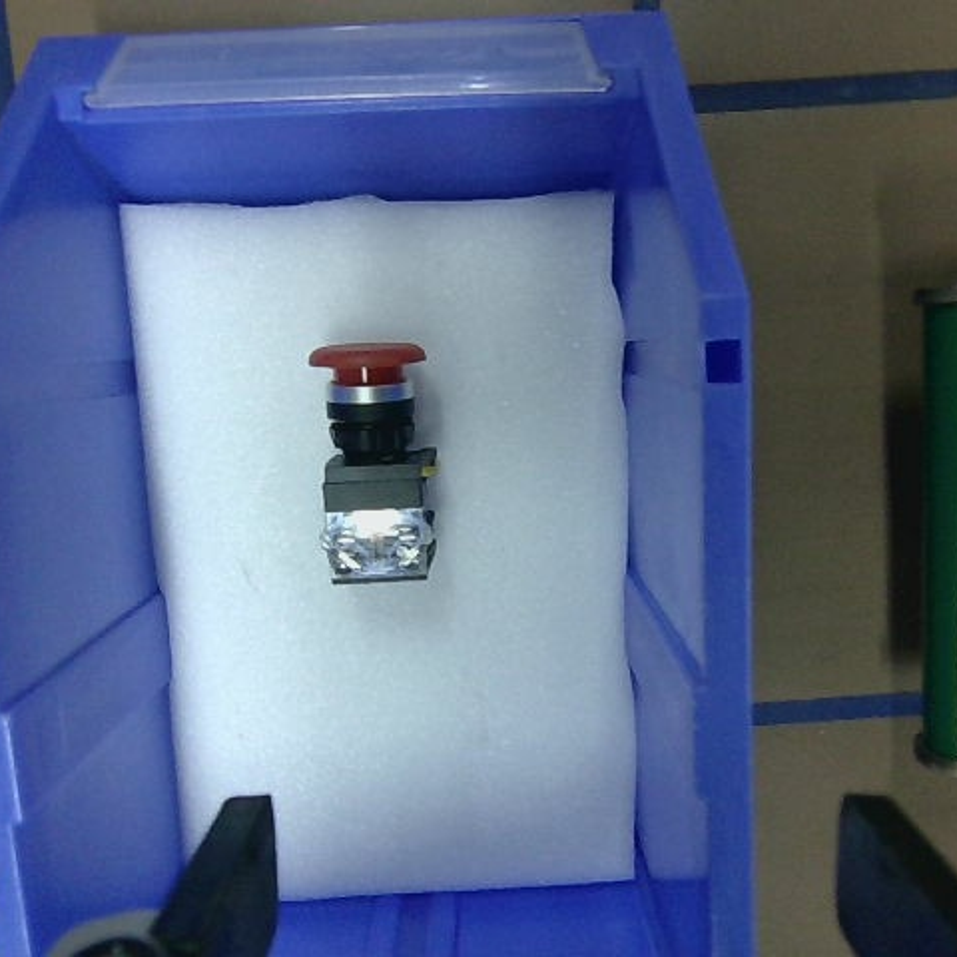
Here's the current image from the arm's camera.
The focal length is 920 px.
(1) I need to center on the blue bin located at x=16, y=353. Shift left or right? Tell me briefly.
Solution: To line up with the blue bin located at x=16, y=353, the gripper must shift left.
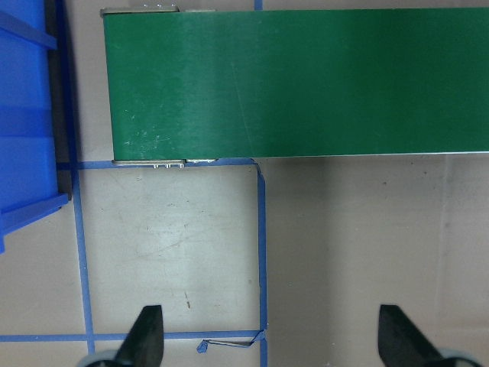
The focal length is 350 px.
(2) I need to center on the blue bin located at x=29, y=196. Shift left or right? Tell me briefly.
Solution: To line up with the blue bin located at x=29, y=196, the gripper must shift left.
